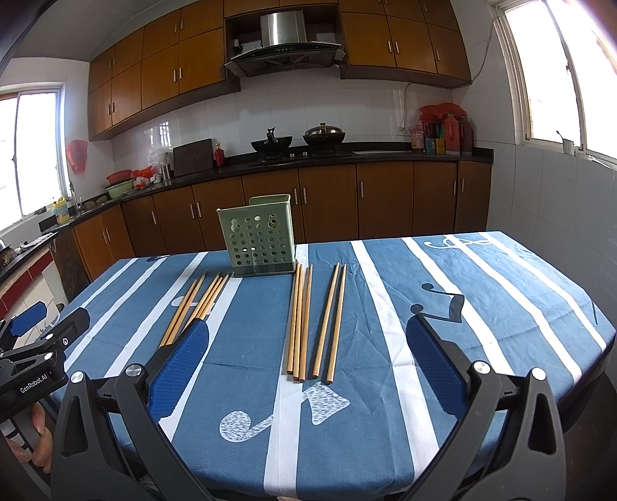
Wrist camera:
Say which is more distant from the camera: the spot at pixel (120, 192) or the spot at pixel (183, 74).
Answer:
The spot at pixel (120, 192).
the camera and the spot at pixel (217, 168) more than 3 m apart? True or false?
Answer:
False.
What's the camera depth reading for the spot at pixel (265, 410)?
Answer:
About 0.21 m.
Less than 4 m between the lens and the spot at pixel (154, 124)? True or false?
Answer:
True.
